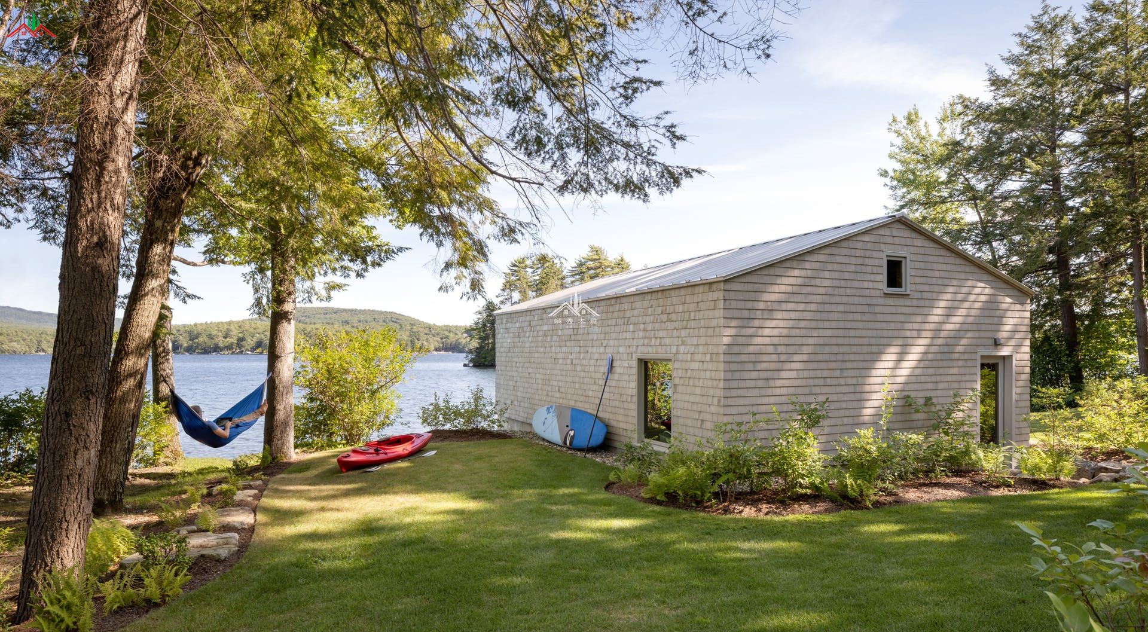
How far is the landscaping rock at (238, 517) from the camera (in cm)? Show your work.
Endpoints: (217, 518), (255, 517)
Actual size: about 39.9 cm
Size in the image = sqrt((255 - 217)^2 + (518 - 517)^2) = 38 px
Focal length: about 590 px
Distance = focal length * actual size / size in the image = 590 * 39.9 / 38 = 619.5 cm
